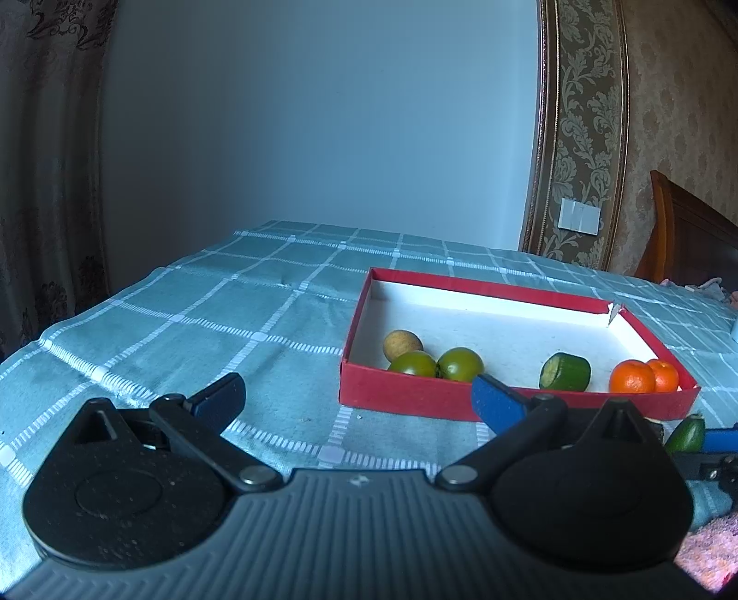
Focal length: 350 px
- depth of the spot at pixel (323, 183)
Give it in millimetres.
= 862
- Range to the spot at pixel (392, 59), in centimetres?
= 75.3
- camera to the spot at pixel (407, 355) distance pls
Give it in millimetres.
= 216
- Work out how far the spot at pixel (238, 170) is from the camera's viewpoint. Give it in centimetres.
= 82.6
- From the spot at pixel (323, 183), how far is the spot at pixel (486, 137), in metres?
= 0.471
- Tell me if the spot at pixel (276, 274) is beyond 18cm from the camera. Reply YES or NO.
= YES
